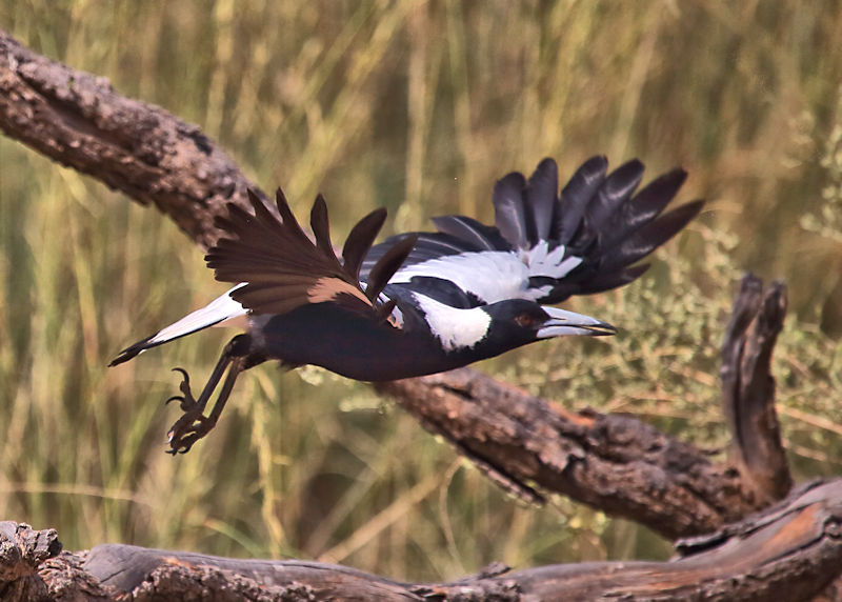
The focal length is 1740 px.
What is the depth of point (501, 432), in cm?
168.5
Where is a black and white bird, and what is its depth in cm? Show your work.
Position in the image: (422, 283)
Edges: (111, 363), (700, 207)
Apparent size = √((700 − 111)² + (363 − 207)²) = 609 px
Physical size ≈ 47.0 cm
Depth = focal length × physical size / apparent size = 1740 × 47.0 / 609 = 134.3 cm
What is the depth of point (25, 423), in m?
2.10
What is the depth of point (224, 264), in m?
1.22
